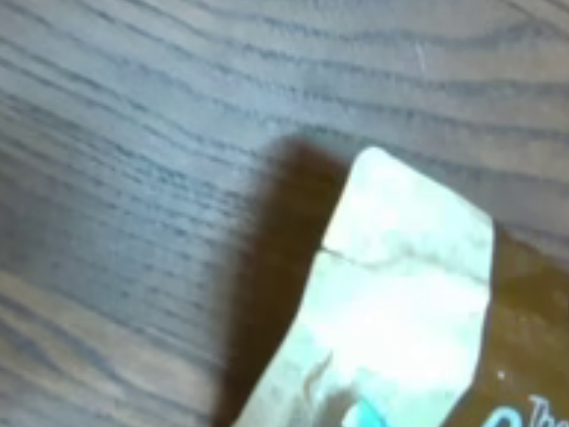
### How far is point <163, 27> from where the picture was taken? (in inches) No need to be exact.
9 inches

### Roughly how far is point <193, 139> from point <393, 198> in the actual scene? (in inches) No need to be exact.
2 inches

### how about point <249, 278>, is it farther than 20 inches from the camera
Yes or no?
no

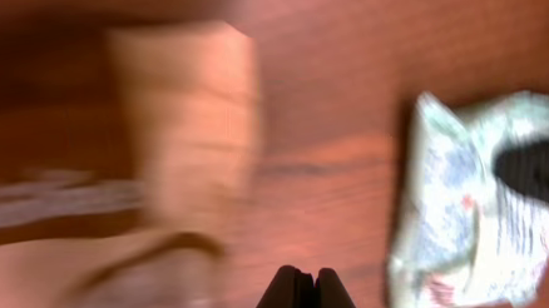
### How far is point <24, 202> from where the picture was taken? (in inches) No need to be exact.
7 inches

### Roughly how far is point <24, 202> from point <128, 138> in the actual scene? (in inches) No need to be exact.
2 inches

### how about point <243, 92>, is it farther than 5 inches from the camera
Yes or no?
yes

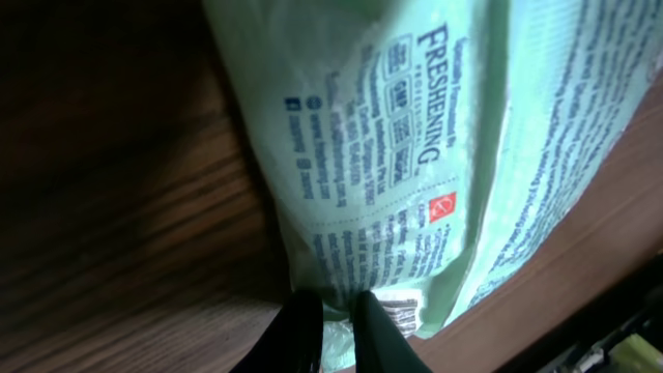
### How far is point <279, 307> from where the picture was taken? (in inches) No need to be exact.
4 inches

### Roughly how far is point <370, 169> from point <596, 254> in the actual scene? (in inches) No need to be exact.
10 inches

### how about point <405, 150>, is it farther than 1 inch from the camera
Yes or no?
yes

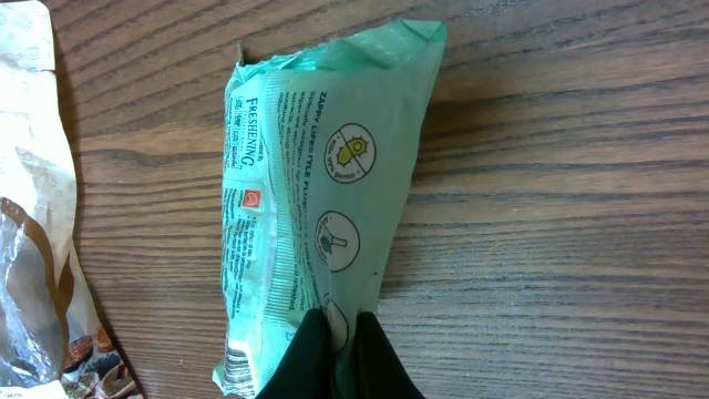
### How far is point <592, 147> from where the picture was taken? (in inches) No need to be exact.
4 inches

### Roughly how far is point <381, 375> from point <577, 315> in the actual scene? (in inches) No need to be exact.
4 inches

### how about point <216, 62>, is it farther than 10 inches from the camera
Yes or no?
no

